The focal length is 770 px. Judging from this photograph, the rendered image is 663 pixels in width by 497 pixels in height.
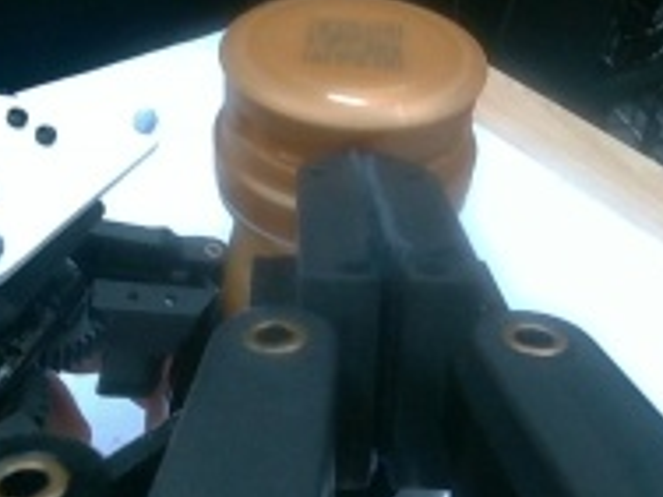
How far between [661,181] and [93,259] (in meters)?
0.443

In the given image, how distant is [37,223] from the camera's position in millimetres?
142

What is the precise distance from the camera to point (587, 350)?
0.070 metres

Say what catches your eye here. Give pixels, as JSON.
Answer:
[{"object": "cap", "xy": [350, 61]}]

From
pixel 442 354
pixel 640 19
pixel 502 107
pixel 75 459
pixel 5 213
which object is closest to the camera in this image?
pixel 75 459

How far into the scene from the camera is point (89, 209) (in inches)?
6.49

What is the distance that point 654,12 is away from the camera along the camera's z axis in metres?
1.805

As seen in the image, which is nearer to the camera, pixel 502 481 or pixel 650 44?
pixel 502 481

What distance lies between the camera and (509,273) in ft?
1.406

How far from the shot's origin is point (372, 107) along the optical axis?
98 mm

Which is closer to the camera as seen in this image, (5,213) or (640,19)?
(5,213)

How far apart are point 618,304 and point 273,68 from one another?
362 millimetres

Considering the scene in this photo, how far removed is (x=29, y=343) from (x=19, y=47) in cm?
88.5

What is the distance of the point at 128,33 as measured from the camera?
1.055m

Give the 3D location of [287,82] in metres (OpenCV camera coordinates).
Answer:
(-0.006, -0.022, 0.098)

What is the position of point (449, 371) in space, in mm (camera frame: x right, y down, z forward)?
(12, 12, 79)

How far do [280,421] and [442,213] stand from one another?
0.125ft

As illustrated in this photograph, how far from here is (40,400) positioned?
183 millimetres
